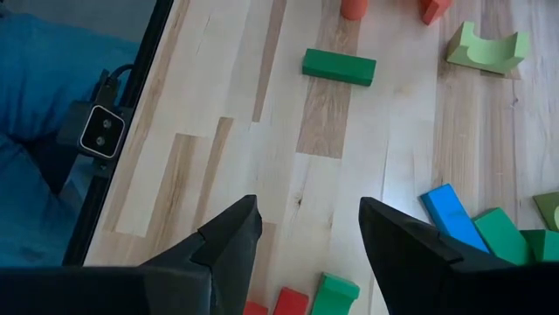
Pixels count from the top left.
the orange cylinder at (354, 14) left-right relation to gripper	right
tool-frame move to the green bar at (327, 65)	right: 3.4 centimetres; up: 4.4 centimetres; forward: 21.6 centimetres
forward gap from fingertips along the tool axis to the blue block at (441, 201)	12.5 centimetres
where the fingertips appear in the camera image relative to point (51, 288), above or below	above
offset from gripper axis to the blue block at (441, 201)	right: 13.0 centimetres; down: 6.7 centimetres
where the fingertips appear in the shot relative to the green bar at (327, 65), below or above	below
